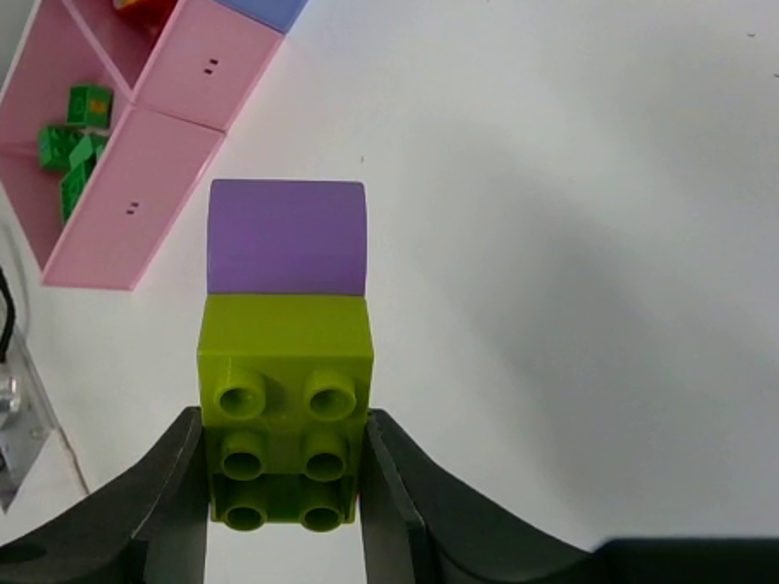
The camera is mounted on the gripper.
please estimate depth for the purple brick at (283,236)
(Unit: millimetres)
Around 134mm.
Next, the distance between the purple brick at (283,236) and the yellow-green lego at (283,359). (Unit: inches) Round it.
Around 1in.
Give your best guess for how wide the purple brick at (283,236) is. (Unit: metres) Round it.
Around 0.03m.
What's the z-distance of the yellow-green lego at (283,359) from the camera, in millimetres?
Around 121mm.
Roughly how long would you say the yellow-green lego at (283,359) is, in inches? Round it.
Around 2in.
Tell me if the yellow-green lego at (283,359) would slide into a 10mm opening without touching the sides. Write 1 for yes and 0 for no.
0
